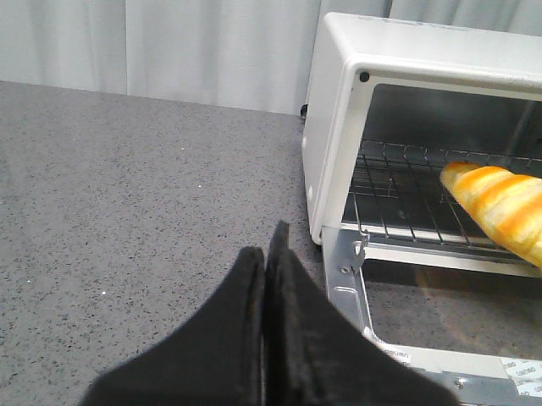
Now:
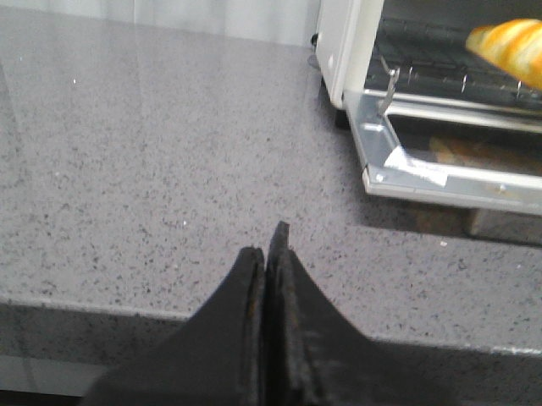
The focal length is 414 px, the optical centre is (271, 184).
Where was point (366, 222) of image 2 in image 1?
out of view
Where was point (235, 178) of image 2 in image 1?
hidden
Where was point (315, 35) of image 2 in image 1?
[305, 105]
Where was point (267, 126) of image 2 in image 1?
hidden
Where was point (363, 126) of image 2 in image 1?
[336, 288]
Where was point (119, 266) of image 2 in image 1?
out of view
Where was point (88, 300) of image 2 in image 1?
out of view
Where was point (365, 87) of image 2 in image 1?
[342, 221]
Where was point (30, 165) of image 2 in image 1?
[21, 347]
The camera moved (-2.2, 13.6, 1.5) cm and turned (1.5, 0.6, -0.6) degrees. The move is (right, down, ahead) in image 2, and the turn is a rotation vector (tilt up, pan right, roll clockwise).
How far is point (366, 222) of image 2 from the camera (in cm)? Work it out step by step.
Match in image 1: out of view, so can't triangulate
Depth by eye ≈ 26.6 cm
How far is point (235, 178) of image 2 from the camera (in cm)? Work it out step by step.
Match in image 1: hidden, so can't triangulate
Depth by eye ≈ 29.7 cm
